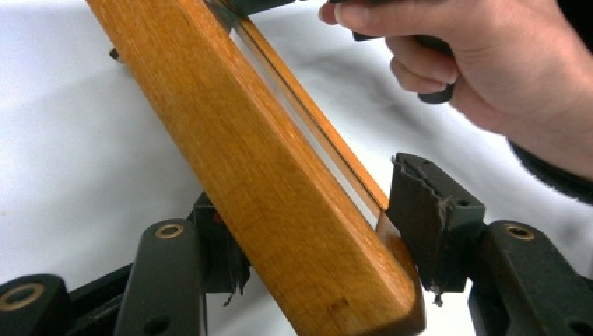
How much farther into the scene does the spot at pixel [378, 67] lie than the spot at pixel [462, 108]? No need to be exact.
5 centimeters

Looking at this photo, what's the depth of the spot at pixel [551, 91]? No need to be exact.
16 centimeters

When you look at this picture and think about how far things are from the camera, which would you say is nearer, the spot at pixel [371, 160] or the spot at pixel [484, 286]?
The spot at pixel [484, 286]

